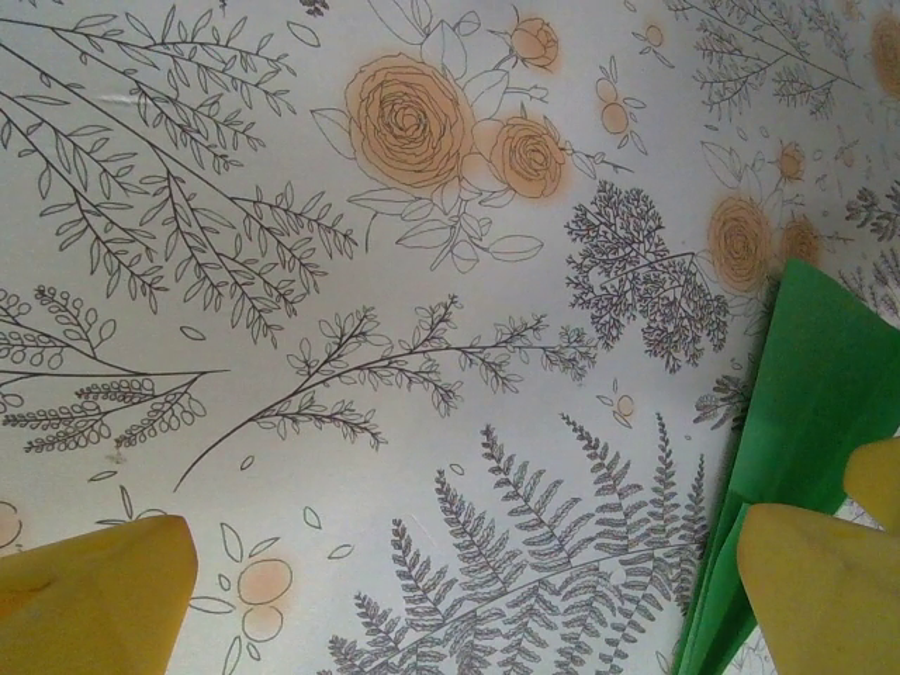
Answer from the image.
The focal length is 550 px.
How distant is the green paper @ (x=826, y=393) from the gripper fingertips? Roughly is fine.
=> Estimated at 21 cm.
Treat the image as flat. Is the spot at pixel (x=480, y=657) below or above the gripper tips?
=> The spot at pixel (x=480, y=657) appears below the gripper tips in the image.
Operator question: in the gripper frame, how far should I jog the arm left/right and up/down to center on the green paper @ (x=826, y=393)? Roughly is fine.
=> Move 16 cm right and 5 cm down.
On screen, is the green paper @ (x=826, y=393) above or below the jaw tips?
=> In the photo, the green paper @ (x=826, y=393) is above the jaw tips.
